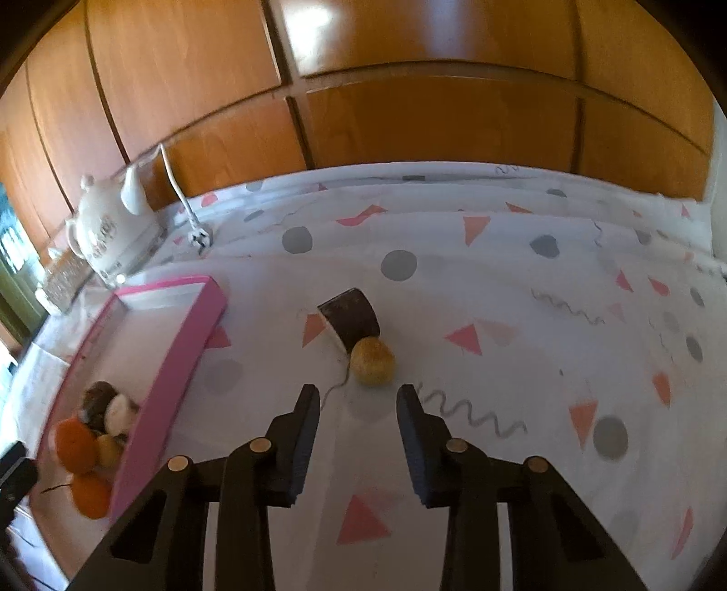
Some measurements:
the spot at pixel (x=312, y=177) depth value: 13.3 in
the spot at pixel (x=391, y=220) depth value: 9.0 in
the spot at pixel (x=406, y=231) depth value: 9.0 in
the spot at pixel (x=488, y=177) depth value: 11.5 in
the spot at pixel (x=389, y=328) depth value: 7.3 in
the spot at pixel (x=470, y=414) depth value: 5.4 in
